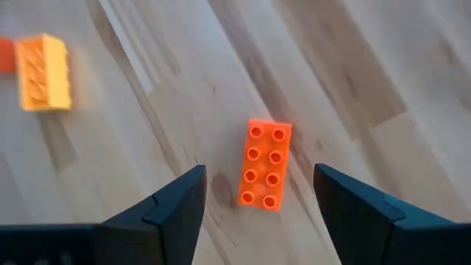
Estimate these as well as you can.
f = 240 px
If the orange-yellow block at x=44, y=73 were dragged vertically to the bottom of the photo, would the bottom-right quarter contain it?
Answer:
No
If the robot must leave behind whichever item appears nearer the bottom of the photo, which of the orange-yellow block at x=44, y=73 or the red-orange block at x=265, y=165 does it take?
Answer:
The orange-yellow block
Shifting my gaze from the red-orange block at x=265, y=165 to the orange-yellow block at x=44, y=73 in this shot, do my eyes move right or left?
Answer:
Left
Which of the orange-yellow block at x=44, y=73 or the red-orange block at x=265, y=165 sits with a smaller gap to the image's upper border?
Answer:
The orange-yellow block
